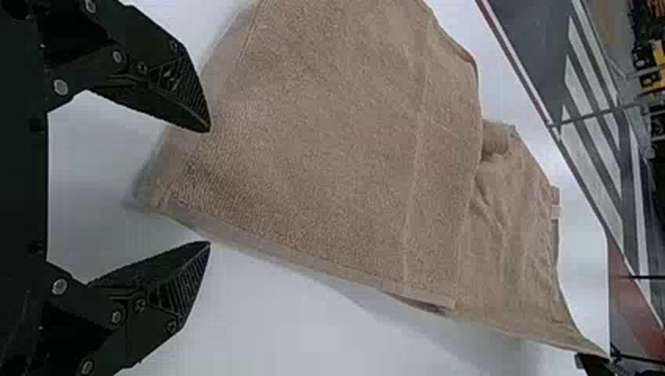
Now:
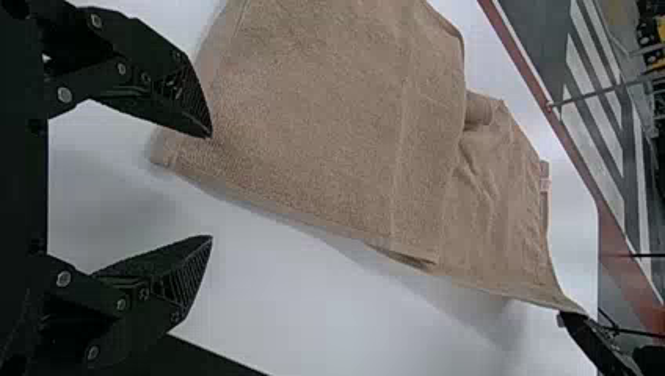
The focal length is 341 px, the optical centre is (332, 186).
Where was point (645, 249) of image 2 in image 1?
[644, 271]
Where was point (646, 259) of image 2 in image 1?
[645, 281]
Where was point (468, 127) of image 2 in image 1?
[482, 157]
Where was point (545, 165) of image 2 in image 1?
[555, 190]
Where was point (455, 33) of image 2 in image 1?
[468, 59]
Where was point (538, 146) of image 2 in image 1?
[548, 171]
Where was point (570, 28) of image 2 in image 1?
[568, 50]
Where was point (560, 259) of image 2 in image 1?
[571, 291]
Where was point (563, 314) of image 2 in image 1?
[581, 355]
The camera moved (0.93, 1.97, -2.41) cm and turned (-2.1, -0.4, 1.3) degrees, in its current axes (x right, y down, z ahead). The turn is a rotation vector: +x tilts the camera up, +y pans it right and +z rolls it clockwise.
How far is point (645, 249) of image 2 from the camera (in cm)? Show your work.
In image 1: (644, 271)
Lens distortion: small
Corrected for the turn = (644, 271) rotated by (2.1, 0.4, -1.3) degrees = (648, 251)
Parallax in x = 648 - 645 = 3 px, too small to triangulate
Estimated depth ~ 487.3 cm
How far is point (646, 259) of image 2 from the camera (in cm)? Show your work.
In image 1: (645, 281)
Lens distortion: small
Corrected for the turn = (645, 281) rotated by (2.1, 0.4, -1.3) degrees = (648, 261)
Parallax in x = 648 - 646 = 2 px, too small to triangulate
Estimated depth ~ 485.6 cm
